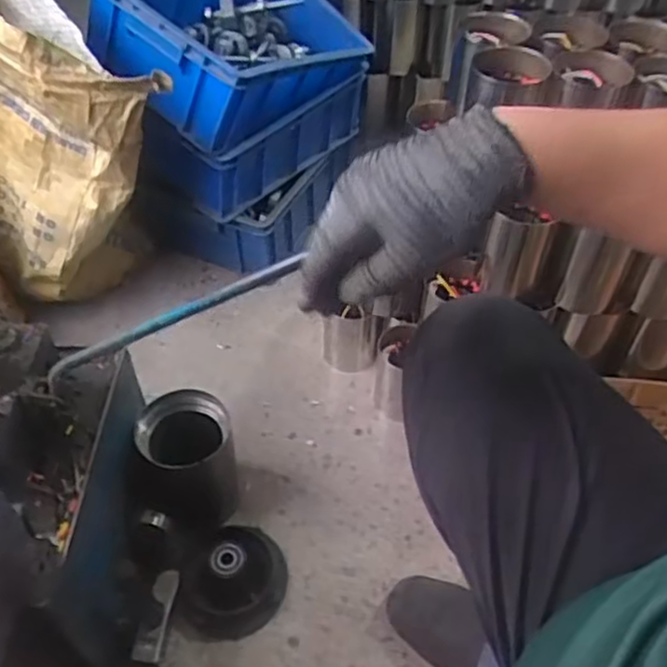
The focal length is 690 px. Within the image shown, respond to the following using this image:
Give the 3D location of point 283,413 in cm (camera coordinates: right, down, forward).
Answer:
(-8.1, 12.9, 112.8)

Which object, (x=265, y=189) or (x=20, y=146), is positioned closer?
(x=20, y=146)

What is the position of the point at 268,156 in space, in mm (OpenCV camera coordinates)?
(-114, -311, 1224)

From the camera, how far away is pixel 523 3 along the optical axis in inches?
58.97

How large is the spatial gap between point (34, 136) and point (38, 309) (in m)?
0.347

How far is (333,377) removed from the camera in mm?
1179

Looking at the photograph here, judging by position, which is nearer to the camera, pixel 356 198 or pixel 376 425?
pixel 356 198

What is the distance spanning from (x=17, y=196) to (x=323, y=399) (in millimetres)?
579

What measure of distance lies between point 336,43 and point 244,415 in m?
0.769

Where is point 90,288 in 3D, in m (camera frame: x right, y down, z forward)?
(-0.437, -0.081, 1.248)

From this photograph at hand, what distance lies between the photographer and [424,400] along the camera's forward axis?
564 mm

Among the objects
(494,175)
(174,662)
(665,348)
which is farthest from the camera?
(665,348)

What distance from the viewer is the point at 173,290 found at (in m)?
1.335

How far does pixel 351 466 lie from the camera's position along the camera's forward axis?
3.461 ft

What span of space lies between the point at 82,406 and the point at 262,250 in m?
0.578

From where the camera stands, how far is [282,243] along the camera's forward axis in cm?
133.6

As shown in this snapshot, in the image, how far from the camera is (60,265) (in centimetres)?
112.1

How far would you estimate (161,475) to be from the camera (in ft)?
2.964

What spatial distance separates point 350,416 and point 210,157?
0.468m

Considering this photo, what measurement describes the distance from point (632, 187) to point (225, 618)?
0.714 m

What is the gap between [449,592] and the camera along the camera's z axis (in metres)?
0.889

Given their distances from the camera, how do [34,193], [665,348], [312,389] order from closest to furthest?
1. [665,348]
2. [34,193]
3. [312,389]

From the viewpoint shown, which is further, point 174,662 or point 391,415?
point 391,415
